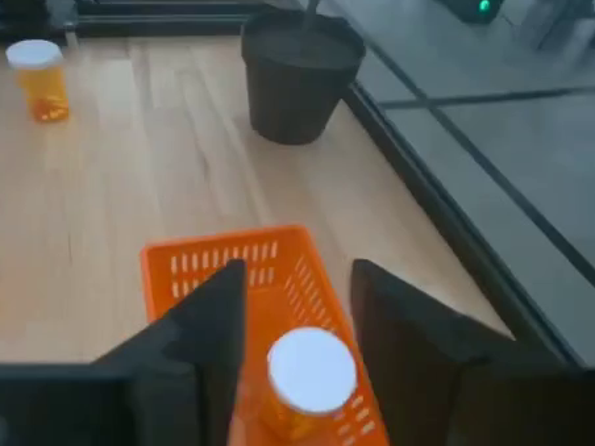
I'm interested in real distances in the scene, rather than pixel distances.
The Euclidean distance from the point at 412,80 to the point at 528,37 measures 1322 mm.
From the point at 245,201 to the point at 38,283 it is 177 mm.
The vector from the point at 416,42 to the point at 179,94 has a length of 2662 mm.
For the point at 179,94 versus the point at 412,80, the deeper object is the point at 412,80.
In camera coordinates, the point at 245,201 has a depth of 381 mm.
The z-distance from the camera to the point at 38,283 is 289 mm.
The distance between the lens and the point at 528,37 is 3141 mm.
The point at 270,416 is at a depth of 251 mm.
